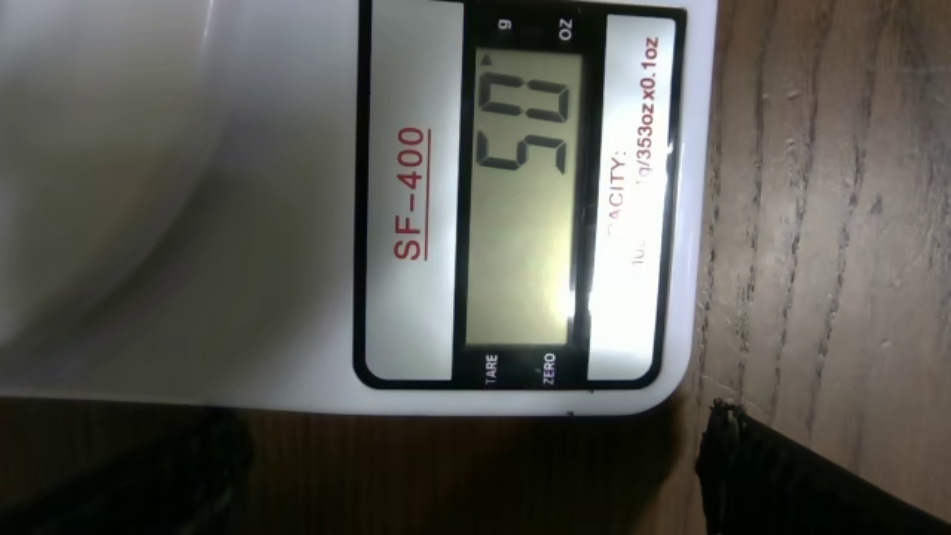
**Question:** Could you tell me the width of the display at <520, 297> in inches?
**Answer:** 0.7

